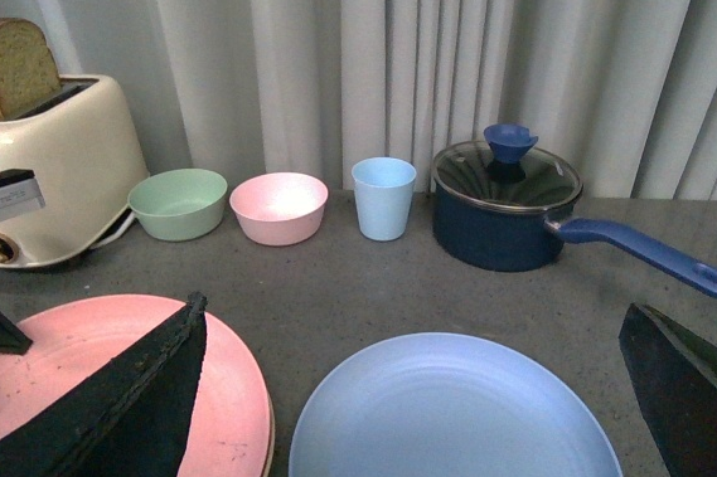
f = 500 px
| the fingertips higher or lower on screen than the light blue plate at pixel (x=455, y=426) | Higher. |
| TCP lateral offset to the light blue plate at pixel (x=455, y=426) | Right: 6cm. |
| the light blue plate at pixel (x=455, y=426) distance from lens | 38cm. |
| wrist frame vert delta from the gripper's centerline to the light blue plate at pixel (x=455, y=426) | Down: 27cm. |
